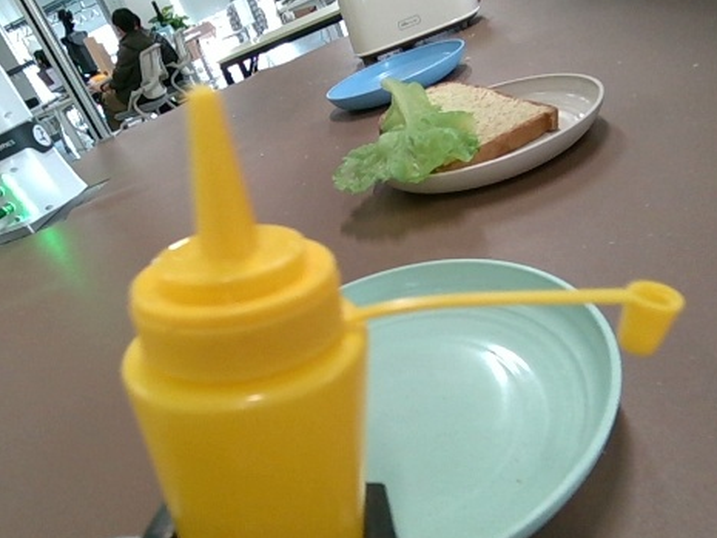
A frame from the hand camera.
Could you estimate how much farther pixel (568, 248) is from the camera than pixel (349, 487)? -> around 9.4 inches
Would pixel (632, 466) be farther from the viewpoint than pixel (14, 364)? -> no
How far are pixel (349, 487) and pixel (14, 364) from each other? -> around 18.8 inches
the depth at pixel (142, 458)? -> around 12.4 inches
